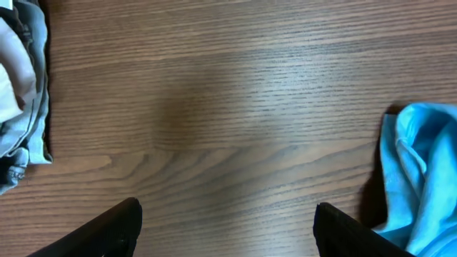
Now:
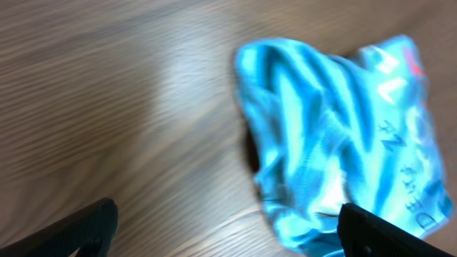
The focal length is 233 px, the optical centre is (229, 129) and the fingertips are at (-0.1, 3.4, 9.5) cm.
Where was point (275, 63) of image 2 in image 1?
[444, 132]
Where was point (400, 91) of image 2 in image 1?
out of view
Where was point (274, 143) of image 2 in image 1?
[410, 210]
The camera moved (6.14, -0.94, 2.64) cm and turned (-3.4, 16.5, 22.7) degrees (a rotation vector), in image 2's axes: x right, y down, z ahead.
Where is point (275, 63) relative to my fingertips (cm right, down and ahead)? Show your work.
Match in image 1: (444, 132)
Lens distortion: small
With the camera's turn undone = (444, 132) rotated by (3.4, -16.5, -22.7) degrees = (332, 62)
Shift in x = 332 - 275 = 57 px
Pixels from centre = 332 - 229 = 103 px
Depth = (focal length * move right - pixels from centre * move ahead) / shift = (233 * 6.14 - 103 * 2.64) / 57 = (1430.62 - 271.92) / 57 = 1158.7 / 57 = 20.3 cm
Right of the camera = (x - centre x) * depth / focal length = (275 - 229) * 20.3 / 233 = 4.0 cm
Down from the camera = (y - centre y) * depth / focal length = (63 - 129) * 20.3 / 233 = -5.8 cm
From the fingertips = (right, down, depth) - fingertips = (4.0, -5.8, 20.3) - (-0.1, 3.4, 9.5) = (4.1, -9.2, 10.8) cm
Between the fingers? no
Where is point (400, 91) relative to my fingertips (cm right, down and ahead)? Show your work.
Match in image 1: out of view, so can't triangulate
Depth by eye ~ 23.0 cm
Right of the camera ~ 17.1 cm
Down from the camera ~ -3.8 cm
From the fingertips = (right, down, depth) - fingertips = (17.1, -3.8, 23.0) - (-0.1, 3.4, 9.5) = (17.2, -7.2, 13.5) cm
Between the fingers? no
